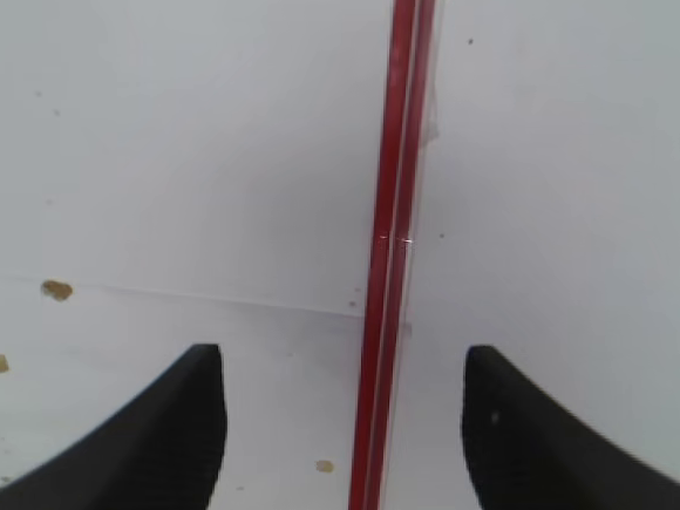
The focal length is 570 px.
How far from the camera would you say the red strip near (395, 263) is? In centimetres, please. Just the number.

17.1

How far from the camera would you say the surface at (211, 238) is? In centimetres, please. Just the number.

17.0

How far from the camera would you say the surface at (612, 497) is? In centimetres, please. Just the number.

6.8

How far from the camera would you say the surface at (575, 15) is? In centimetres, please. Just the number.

14.4

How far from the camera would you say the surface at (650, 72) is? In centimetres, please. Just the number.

14.8

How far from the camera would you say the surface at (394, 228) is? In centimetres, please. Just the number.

16.7

